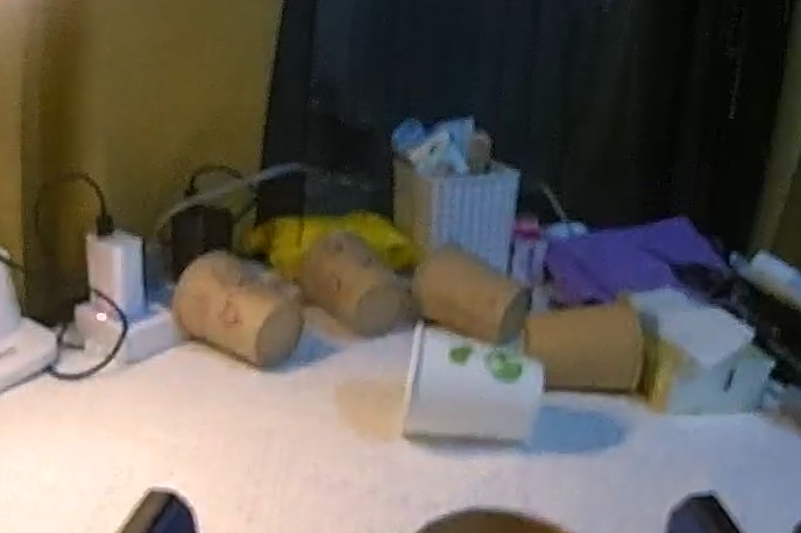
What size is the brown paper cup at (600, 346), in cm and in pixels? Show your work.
True size ≈ 8.6 cm
Opposite edges: (524, 346), (643, 346)
Size in the image = 643 − 524 = 119 px
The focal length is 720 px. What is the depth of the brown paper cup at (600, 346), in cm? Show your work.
Depth = focal length × true size / size in the image = 720 × 8.6 / 119 = 52.0 cm
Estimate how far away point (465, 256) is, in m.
0.599
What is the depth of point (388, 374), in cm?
53.7
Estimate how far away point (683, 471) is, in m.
0.435
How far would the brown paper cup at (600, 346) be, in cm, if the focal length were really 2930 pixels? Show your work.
Depth = focal length × true size / size in the image = 2930 × 8.6 / 119 = 211.7 cm
